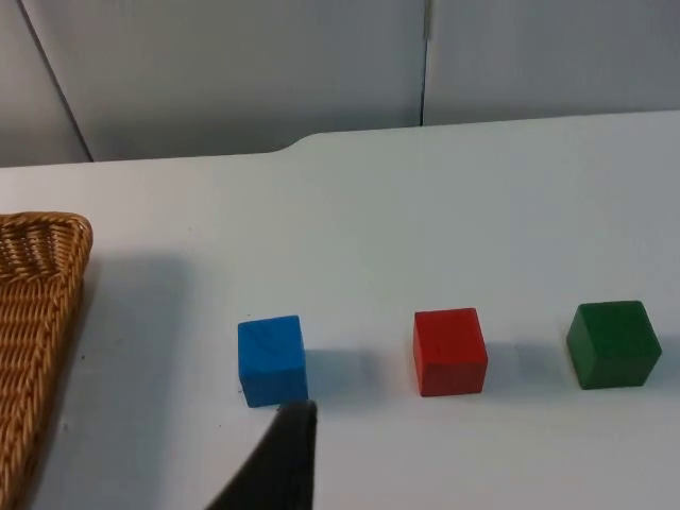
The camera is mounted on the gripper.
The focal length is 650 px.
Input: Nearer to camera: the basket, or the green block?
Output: The green block.
